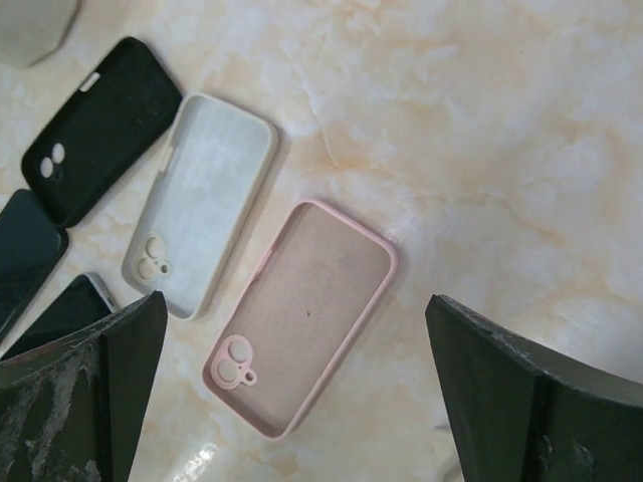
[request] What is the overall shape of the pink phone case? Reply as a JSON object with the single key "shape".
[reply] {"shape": "rounded rectangle"}
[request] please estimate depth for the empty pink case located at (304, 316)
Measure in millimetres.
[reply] 284 mm
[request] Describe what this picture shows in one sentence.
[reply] Several phone cases and dark phone-like objects lie on a glossy cream and tan marbled surface, with two dark gripper fingers reaching in from the bottom corners.
